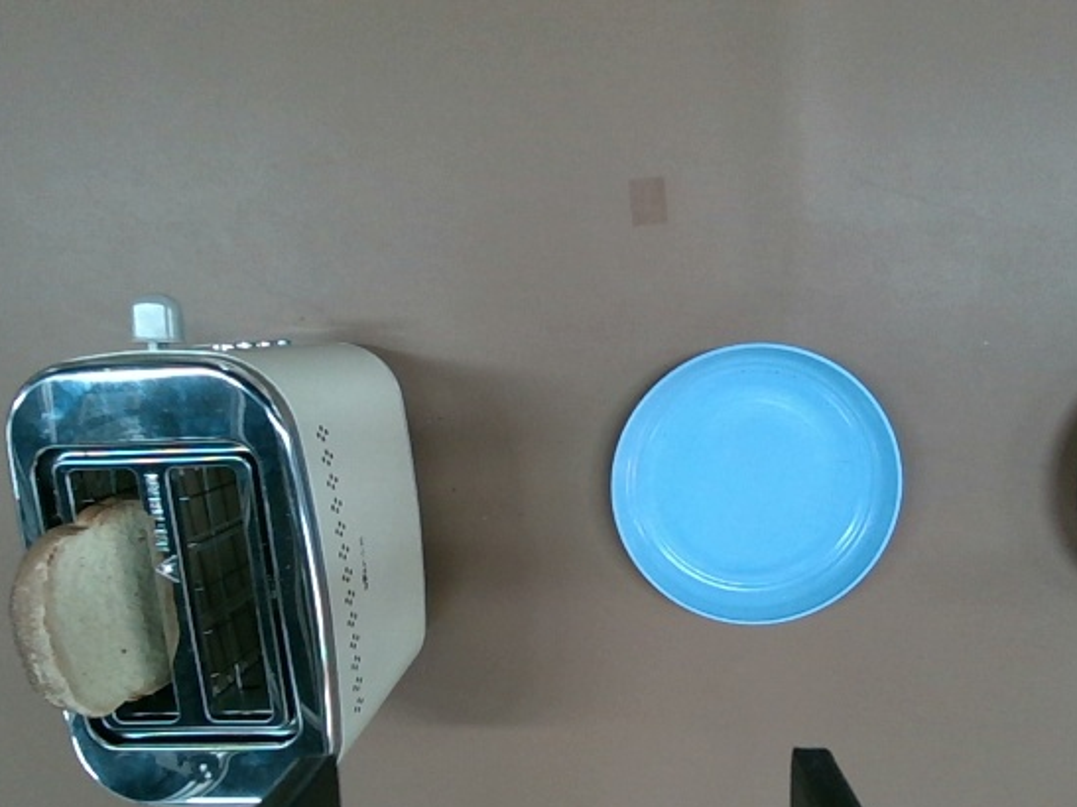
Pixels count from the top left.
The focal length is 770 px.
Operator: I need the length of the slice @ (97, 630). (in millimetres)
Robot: Maybe 97 mm.
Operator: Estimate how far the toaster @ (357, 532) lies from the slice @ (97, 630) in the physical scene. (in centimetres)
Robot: Around 13.2 cm, point to point.
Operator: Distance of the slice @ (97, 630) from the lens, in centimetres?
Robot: Maybe 37.4 cm.
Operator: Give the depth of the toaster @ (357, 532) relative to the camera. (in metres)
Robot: Roughly 0.432 m from the viewpoint.
